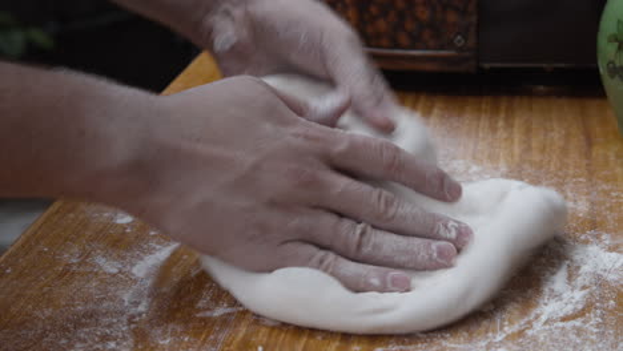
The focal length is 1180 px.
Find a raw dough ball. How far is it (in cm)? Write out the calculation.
Position in the image: (431, 290)
Edge pixels: (234, 295), (565, 210)
Size in pixels = sqrt((565 - 234)^2 + (295 - 210)^2) = 342 px
Physical size ≈ 19.5 cm
Distance from the camera = focal length * physical size / size in pixels = 1180 * 19.5 / 342 = 67.3 cm
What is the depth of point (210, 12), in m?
0.866
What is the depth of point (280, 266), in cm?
68.1
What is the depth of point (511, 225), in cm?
69.3
